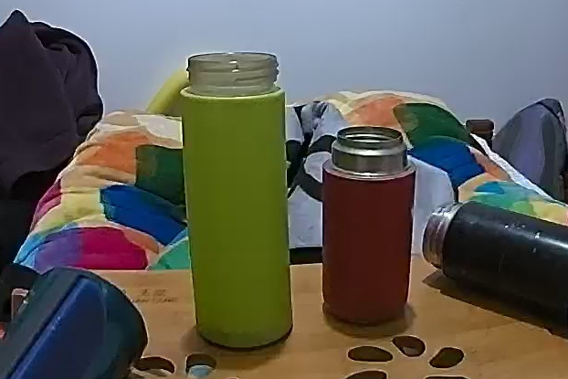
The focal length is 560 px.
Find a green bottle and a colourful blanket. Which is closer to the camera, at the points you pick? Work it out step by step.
Green bottle: at (235, 160), depth ≈ 31.4 cm
Colourful blanket: at (112, 210), depth ≈ 75.0 cm
Comparison: 31.4 < 75.0
Closer to the camera: green bottle
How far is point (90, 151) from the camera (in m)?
0.882
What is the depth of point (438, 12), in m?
2.013
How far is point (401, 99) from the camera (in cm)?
118.2
